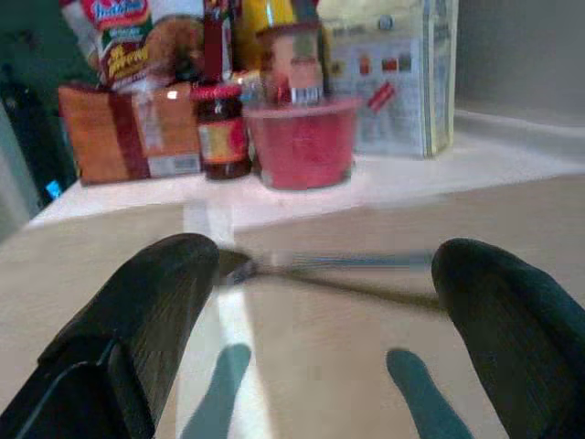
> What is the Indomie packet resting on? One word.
Box
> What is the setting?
It is a tabletop with packaged food and containers grouped at the back.
> What is the depth value of the orange packet at <118, 138>?
44.9 cm
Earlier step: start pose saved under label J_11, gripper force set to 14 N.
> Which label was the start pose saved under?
The start pose was saved under label J_11.
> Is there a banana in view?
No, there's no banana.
